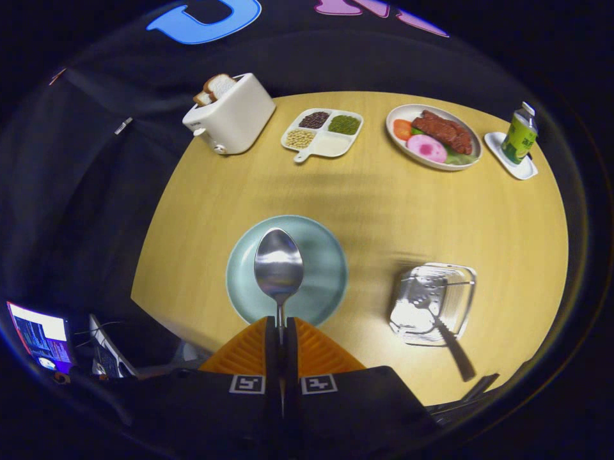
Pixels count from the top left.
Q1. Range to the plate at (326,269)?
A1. Roughly 30.3 centimetres.

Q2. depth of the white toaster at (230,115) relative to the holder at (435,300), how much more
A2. Roughly 13.4 centimetres.

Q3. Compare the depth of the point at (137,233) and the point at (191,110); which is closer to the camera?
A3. The point at (191,110).

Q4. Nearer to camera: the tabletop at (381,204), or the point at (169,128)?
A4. The tabletop at (381,204).

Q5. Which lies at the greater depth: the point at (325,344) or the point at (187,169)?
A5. The point at (187,169).

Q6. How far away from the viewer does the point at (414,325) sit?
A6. Roughly 22.9 centimetres.

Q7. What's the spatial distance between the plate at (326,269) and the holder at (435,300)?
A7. Roughly 17.0 centimetres.

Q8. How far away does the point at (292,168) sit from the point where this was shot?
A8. Roughly 40.3 centimetres.

